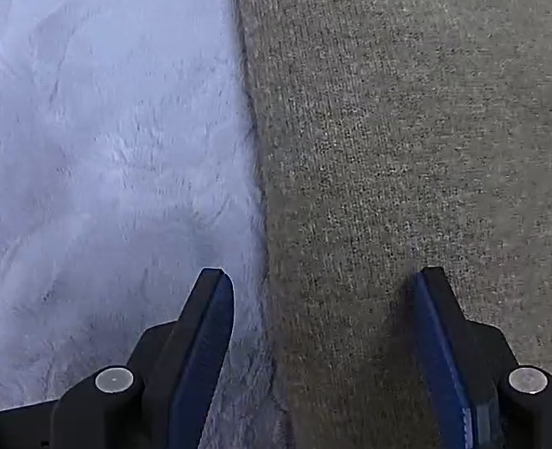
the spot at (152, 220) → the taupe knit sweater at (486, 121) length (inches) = 3.9
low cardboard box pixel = not in frame
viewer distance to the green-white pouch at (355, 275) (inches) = not visible
